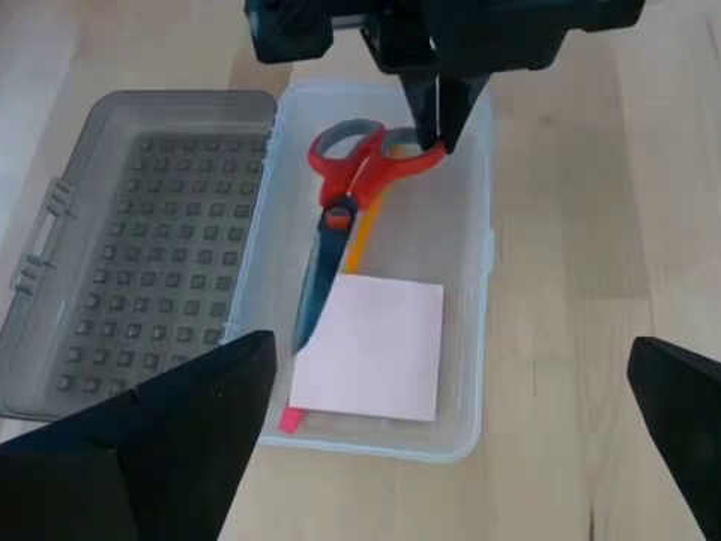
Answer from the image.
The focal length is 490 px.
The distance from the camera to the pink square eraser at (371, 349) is 26.7 cm.
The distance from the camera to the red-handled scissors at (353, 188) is 24.9 cm.
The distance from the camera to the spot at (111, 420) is 6.8 cm.
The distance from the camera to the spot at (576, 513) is 23.1 cm.
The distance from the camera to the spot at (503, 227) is 29.4 cm.
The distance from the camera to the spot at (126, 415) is 7.0 cm.
